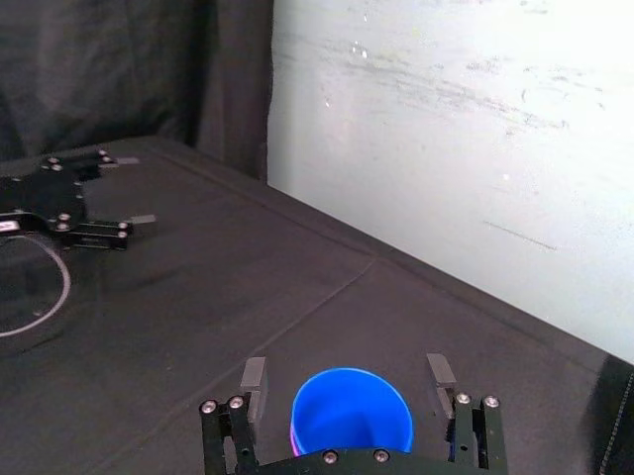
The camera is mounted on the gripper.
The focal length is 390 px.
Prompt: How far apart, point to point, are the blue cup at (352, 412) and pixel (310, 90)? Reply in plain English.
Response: The real-world distance between the blue cup at (352, 412) and pixel (310, 90) is approximately 0.752 meters.

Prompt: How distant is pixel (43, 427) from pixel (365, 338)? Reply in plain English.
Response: Taking depth into account, pixel (365, 338) and pixel (43, 427) are 0.264 meters apart.

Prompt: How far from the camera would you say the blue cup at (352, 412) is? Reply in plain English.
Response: The distance between the lens and the blue cup at (352, 412) is 0.254 meters.

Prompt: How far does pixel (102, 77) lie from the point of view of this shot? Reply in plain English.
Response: Pixel (102, 77) appears at a camera distance of 0.680 meters.

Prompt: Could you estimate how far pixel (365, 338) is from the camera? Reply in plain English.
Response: Measured from the camera, pixel (365, 338) is 0.375 meters away.

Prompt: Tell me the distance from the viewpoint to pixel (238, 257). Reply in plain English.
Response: From the viewpoint of this photo, pixel (238, 257) is 0.469 meters away.

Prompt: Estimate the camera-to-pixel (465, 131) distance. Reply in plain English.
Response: Pixel (465, 131) has a depth from the camera of 0.653 meters.

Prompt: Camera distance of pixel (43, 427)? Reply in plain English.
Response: Looking through the camera, pixel (43, 427) is about 0.280 meters away.

